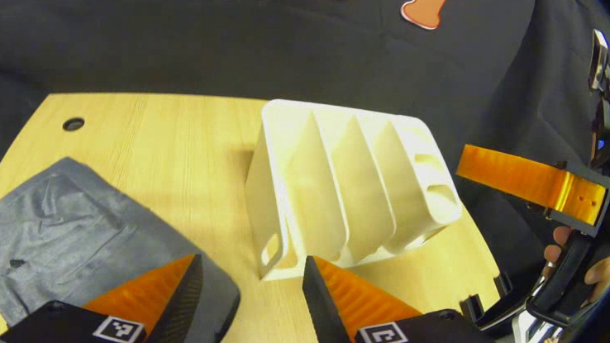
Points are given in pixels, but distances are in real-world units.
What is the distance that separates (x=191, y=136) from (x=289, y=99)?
1.089 feet

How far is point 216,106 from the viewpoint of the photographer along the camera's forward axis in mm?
644

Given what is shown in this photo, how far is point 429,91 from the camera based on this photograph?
859mm

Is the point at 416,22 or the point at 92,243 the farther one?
the point at 416,22

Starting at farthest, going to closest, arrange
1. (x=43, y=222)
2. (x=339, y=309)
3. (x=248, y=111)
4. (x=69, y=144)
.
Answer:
(x=248, y=111), (x=69, y=144), (x=43, y=222), (x=339, y=309)

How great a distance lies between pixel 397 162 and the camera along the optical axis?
47.6 centimetres

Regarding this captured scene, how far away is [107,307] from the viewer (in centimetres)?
6.8

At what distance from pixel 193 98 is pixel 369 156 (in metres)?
0.495

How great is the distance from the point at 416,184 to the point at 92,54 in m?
0.762

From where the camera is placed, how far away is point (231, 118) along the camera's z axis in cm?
62.8

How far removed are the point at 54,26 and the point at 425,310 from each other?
1043 millimetres

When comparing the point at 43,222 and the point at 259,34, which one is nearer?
the point at 43,222

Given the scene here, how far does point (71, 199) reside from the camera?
0.300 metres

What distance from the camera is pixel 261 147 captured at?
1.312 feet

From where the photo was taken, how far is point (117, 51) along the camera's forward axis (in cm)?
43.6

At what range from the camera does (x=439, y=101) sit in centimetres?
92.7

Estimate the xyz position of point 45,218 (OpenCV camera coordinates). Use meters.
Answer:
(-0.395, 0.094, 0.257)

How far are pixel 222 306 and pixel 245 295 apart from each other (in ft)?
0.136

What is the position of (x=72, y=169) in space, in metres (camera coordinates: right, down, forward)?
(-0.410, 0.001, 0.337)

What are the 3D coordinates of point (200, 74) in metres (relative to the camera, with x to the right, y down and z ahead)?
(-0.253, -0.276, 0.582)

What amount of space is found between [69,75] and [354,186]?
2.418 ft

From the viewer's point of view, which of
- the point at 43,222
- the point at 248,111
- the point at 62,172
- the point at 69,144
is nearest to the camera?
the point at 43,222

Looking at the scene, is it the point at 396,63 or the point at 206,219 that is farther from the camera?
the point at 396,63
